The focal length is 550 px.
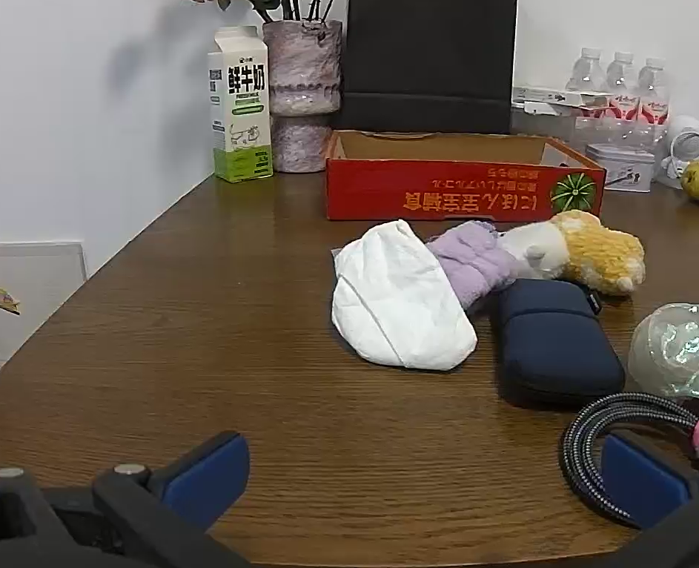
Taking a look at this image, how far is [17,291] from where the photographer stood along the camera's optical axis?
3.618 ft

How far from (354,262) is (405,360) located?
0.079m

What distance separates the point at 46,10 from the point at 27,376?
876 millimetres

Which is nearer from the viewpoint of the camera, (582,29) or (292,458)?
(292,458)

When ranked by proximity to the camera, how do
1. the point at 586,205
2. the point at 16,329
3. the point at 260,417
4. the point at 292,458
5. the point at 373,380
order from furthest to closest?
the point at 16,329
the point at 586,205
the point at 373,380
the point at 260,417
the point at 292,458

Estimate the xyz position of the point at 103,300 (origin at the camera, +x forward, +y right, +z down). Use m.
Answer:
(0.443, -0.213, 0.013)

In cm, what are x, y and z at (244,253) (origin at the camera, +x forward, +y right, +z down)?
(53.3, -10.2, -3.0)

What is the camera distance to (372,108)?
2.617ft

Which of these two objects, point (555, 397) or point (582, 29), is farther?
point (582, 29)

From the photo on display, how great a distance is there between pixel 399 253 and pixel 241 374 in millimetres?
130

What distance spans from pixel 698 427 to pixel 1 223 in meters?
1.275

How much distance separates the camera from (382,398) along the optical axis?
317 mm

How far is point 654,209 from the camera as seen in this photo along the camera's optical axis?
692 millimetres

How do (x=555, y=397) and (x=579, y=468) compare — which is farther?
(x=555, y=397)

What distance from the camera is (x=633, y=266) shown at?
0.402 m

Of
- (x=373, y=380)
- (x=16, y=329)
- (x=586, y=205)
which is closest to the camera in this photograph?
(x=373, y=380)

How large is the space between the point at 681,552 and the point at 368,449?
8.83 inches

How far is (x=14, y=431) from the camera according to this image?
282 mm

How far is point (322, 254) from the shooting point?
0.526 m

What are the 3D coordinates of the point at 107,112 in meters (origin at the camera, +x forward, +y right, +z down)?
(0.942, -0.466, -0.321)

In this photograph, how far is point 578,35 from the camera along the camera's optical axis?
816 millimetres

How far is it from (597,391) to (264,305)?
255 mm

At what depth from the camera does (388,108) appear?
0.796 metres
